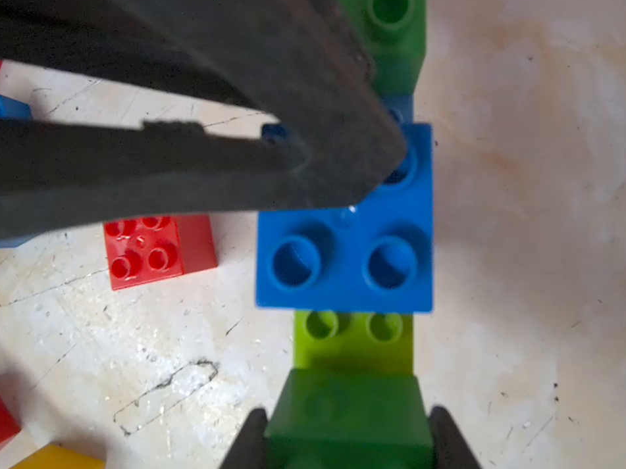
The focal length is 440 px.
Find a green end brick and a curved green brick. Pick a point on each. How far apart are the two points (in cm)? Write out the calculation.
Green end brick: pixel (349, 429), depth ≈ 8.5 cm
Curved green brick: pixel (339, 341), depth ≈ 10.7 cm
Gap in the image plane ≈ 0.9 cm
Depth gap = 10.7 - 8.5 = 2.2 cm
Distance = √(gap in the image plane² + depth gap²) = √(0.9² + 2.2²) = 2.4 cm
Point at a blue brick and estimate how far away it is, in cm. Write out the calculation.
Position in the image: (349, 259)
Opposite edges: (258, 218), (432, 218)
Size in the image = 432 - 258 = 174 px
Real size ≈ 3.1 cm
Distance = focal length × real size / size in the image = 440 × 3.1 / 174 = 7.8 cm
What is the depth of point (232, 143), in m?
0.064
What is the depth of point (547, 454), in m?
0.195
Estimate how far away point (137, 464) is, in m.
0.212
